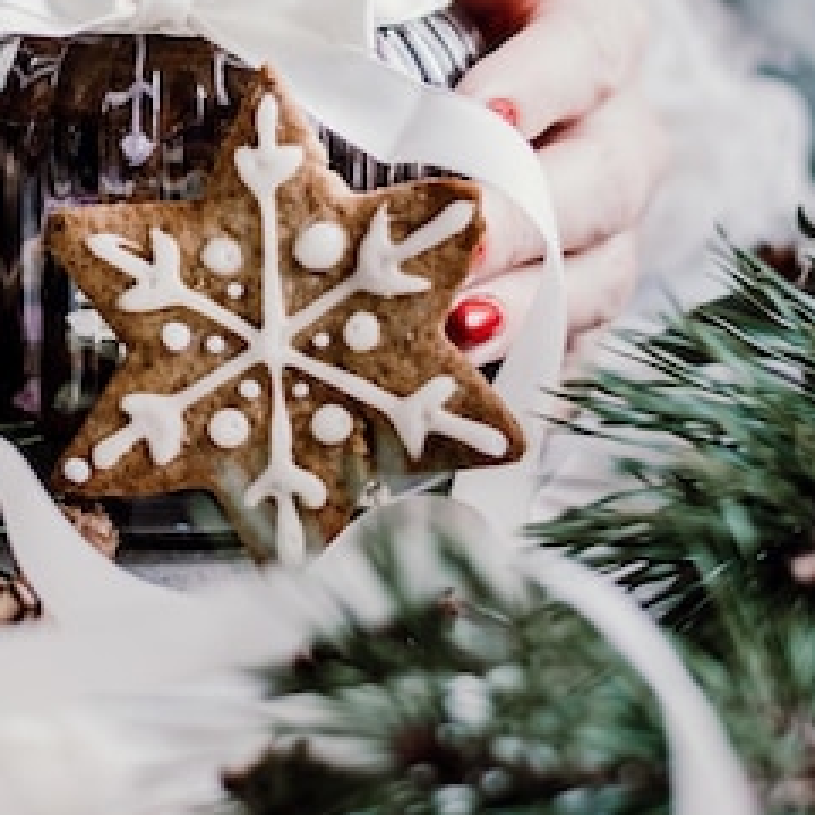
Pixel column 327, row 517 from the glass jar located at column 56, row 157, distance?
A. 16.0cm
B. 7.5cm
B. 7.5cm
What depth does the camera see the glass jar located at column 56, row 157 at?
A. 56.7cm
B. 32.6cm
C. 18.7cm
D. 98.7cm
A. 56.7cm
How far away from the viewer does the snowflake gingerbread cookie located at column 280, row 337 sit?
A. 55.0cm
B. 35.6cm
C. 23.0cm
D. 14.9cm
A. 55.0cm
What depth does the camera see pixel column 297, row 504 at?
A. 27.4cm
B. 19.3cm
C. 55.1cm
D. 38.9cm
C. 55.1cm
In this picture, how far from the camera is pixel column 239, row 412?
A. 106.6cm
B. 206.7cm
C. 55.0cm
C. 55.0cm
Checking: how far is pixel column 327, row 517 from my camera right now?
A. 113.1cm
B. 55.2cm
B. 55.2cm
